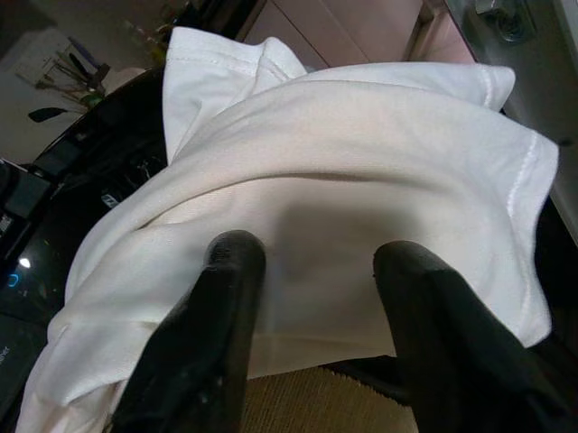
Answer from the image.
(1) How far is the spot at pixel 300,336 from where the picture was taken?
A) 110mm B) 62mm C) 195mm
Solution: A
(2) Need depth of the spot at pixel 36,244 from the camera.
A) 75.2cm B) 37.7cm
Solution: B
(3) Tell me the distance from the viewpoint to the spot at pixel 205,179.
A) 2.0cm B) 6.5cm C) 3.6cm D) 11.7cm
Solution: D
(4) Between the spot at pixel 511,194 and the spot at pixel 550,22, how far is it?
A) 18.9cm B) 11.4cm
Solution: B
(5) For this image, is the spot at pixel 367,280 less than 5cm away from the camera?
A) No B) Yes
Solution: A
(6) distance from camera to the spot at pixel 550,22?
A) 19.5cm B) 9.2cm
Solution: A
